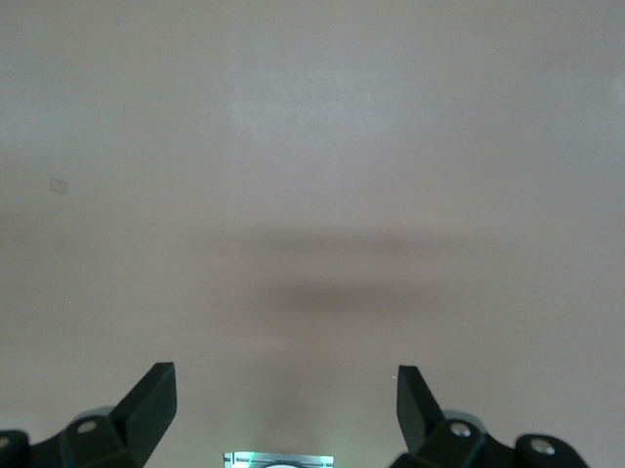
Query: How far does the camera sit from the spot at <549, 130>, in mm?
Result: 548 millimeters or so.
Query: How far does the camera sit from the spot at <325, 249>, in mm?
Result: 597 millimeters or so.
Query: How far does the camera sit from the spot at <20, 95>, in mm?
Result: 567 millimeters or so.
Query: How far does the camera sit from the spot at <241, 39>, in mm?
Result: 538 millimeters or so.
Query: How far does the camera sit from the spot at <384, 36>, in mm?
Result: 530 millimeters or so.
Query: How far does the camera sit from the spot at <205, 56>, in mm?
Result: 545 millimeters or so.
